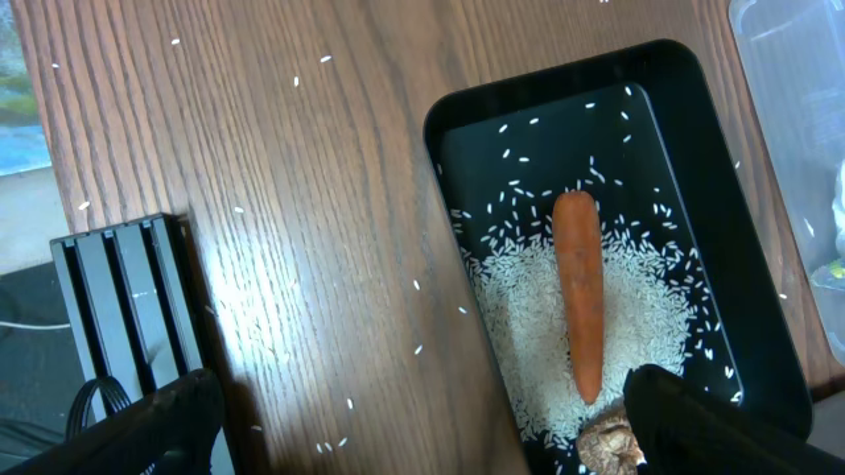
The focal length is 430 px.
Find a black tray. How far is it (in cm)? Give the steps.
Location: (449, 147)
Edges: (480, 312), (751, 224)
Apparent size = √((751 − 480)² + (312 − 224)²) = 285 px
Actual size ≈ 18.0 cm
Depth = focal length × actual size ÷ apparent size = 430 × 18.0 ÷ 285 = 27.2 cm
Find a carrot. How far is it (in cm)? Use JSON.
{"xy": [580, 290], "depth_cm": 26.6}
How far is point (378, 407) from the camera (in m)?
0.266
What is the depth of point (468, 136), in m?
0.282
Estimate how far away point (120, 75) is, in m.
0.254
